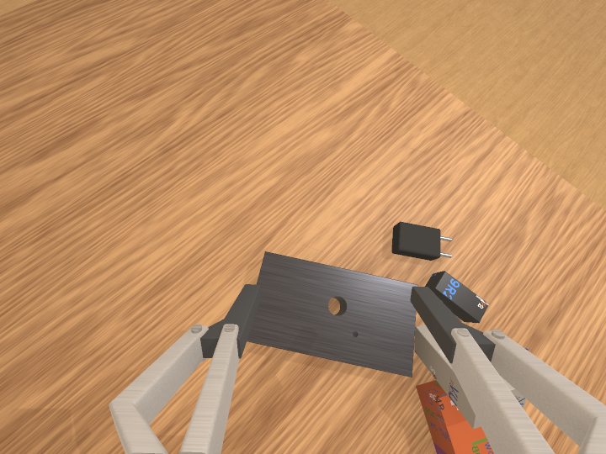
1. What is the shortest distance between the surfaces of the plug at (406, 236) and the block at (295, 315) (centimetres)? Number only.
3.4
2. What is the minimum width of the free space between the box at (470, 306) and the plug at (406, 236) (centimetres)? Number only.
1.4
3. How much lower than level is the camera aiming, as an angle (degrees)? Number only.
72
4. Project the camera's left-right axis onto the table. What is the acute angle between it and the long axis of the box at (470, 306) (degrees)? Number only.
39
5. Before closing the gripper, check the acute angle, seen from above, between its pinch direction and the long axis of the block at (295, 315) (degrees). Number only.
11
